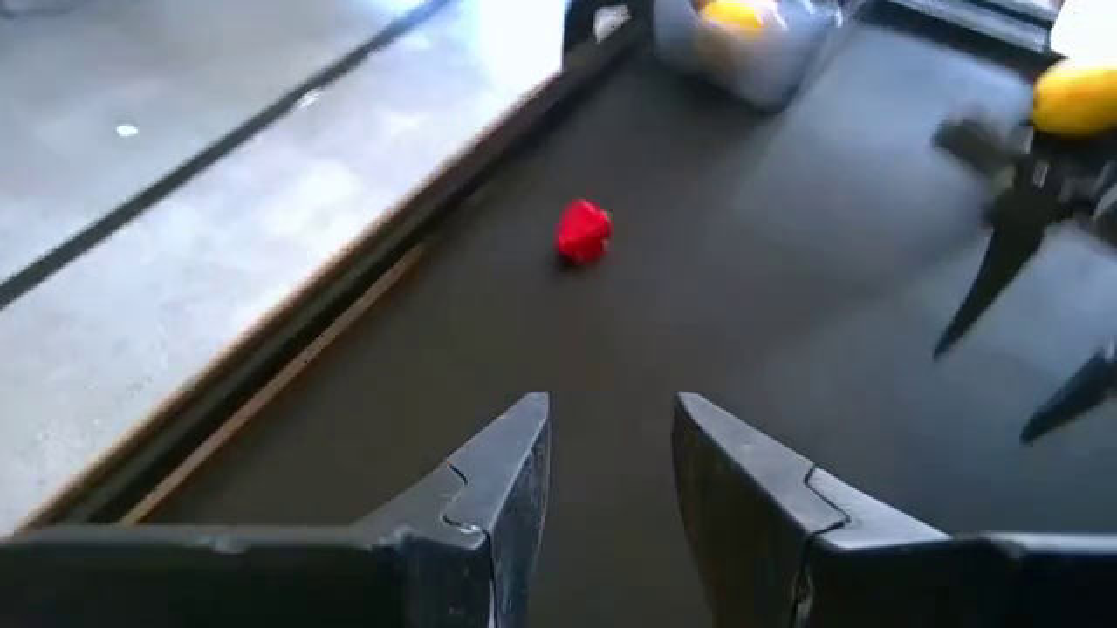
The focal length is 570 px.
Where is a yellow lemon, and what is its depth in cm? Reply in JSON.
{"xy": [1075, 86], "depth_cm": 39.8}
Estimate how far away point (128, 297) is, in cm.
131.8
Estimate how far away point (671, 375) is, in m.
0.312
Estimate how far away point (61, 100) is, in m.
1.698
